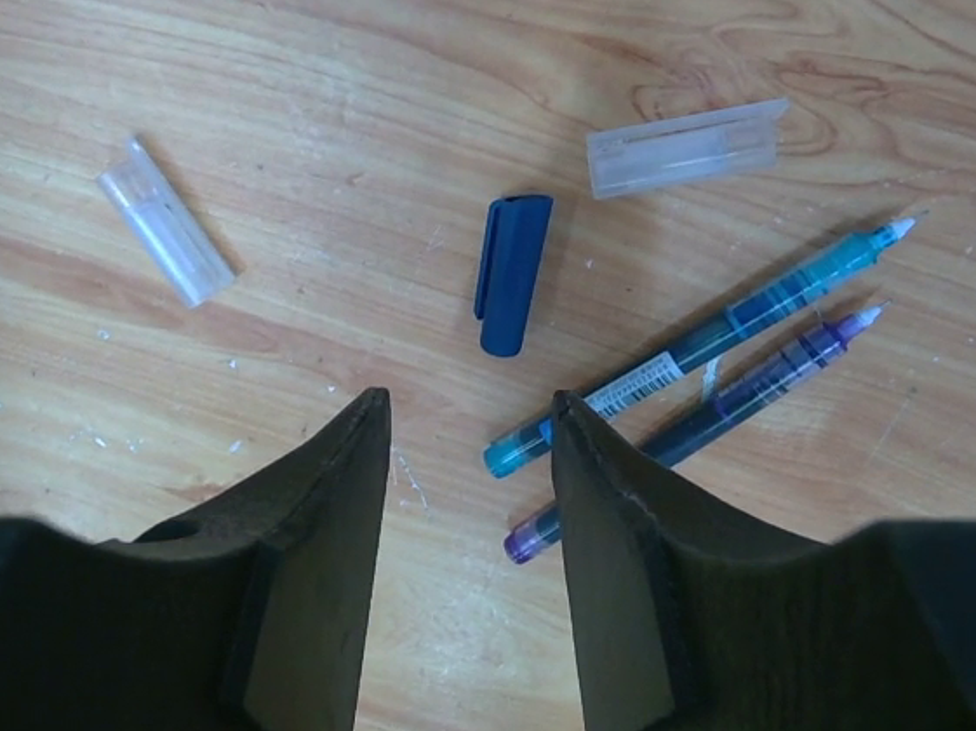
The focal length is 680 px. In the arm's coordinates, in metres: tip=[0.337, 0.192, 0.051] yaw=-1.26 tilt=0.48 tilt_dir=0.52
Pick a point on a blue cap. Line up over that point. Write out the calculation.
Blue cap: at (517, 220)
Where the gripper would land: (466, 336)
Gap right in the image ≈ 0.014 m
Gap up in the image ≈ 0.035 m
Image right, in the arm's axes = (cos(yaw), sin(yaw)) = (cos(-1.26), sin(-1.26)) = (0.306, -0.952)
Image up, in the arm's axes = (-sin(yaw), cos(yaw)) = (0.952, 0.306)
Move = gap right × image right + gap up × image up = 0.014 × (0.306, -0.952) + 0.035 × (0.952, 0.306) = (0.038, -0.003) m
New position = tip + move = (0.337, 0.192) + (0.038, -0.003) = (0.375, 0.189) m
Length of the move = √(0.038² + (-0.003)²) = 0.038 m
Already lined up (within 0.02 m)? 0.038 ≥ 0.02, so no
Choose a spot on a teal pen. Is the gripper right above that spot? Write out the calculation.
Teal pen: at (856, 251)
Where the gripper would land: (466, 336)
Gap right in the image ≈ 0.091 m
Gap up in the image ≈ 0.029 m
Image right, in the arm's axes = (cos(yaw), sin(yaw)) = (cos(-1.26), sin(-1.26)) = (0.306, -0.952)
Image up, in the arm's axes = (-sin(yaw), cos(yaw)) = (0.952, 0.306)
Move = gap right × image right + gap up × image up = 0.091 × (0.306, -0.952) + 0.029 × (0.952, 0.306) = (0.055, -0.078) m
New position = tip + move = (0.337, 0.192) + (0.055, -0.078) = (0.392, 0.114) m
Length of the move = √(0.055² + (-0.078)²) = 0.095 m
Lined up (within 0.02 m)? 0.095 ≥ 0.02, so no
